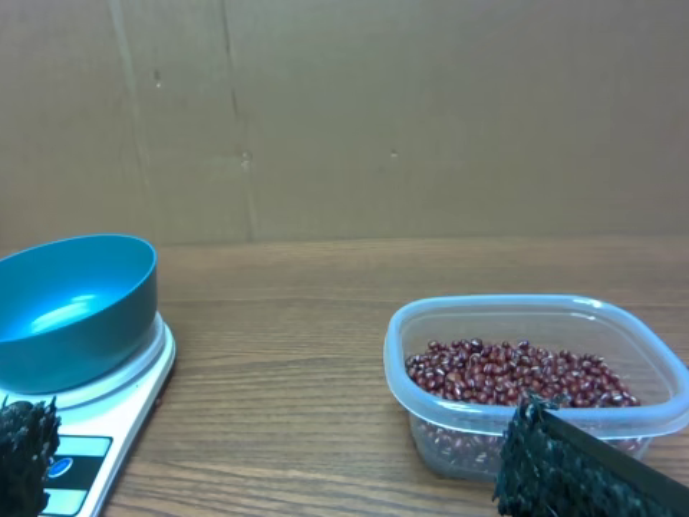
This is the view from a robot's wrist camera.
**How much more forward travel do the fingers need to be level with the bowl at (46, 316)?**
11.5 inches along the approach axis.

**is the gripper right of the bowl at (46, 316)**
Yes.

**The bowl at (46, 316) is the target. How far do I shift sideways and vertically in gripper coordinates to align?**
Go 8.7 inches left and 6.2 inches down.

